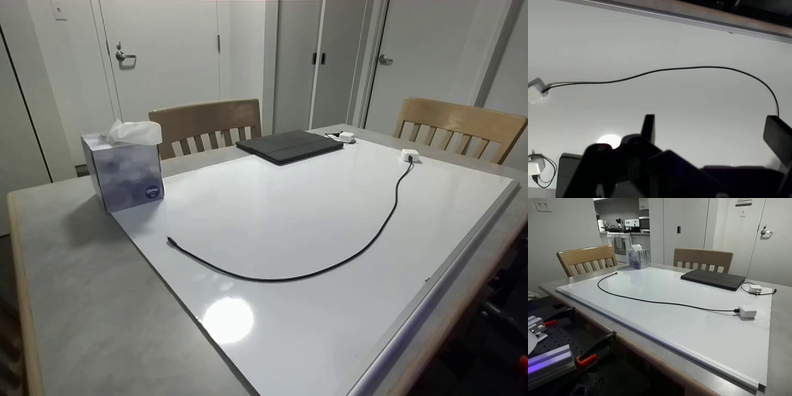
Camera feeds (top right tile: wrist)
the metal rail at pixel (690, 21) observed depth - 55.9 cm
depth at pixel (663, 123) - 65.1 cm
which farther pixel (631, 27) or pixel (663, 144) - pixel (663, 144)
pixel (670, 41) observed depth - 58.1 cm
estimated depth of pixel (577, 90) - 61.6 cm
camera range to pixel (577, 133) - 65.4 cm
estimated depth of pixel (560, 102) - 62.6 cm
